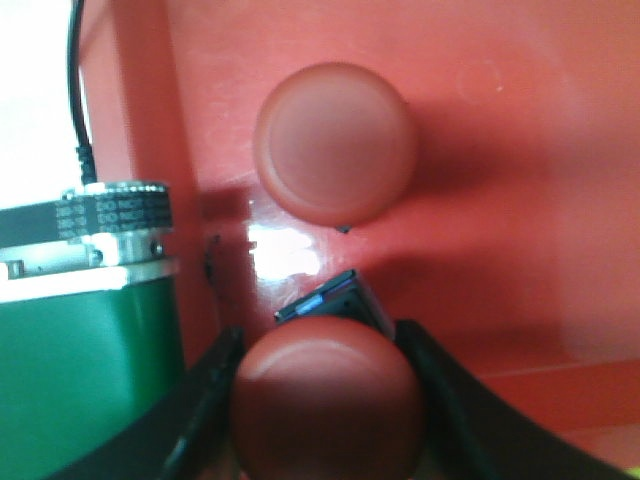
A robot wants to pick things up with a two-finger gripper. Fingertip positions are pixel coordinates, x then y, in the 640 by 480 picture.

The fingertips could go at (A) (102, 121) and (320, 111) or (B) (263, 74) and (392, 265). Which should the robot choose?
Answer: B

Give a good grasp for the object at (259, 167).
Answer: [[231, 176], [442, 149]]

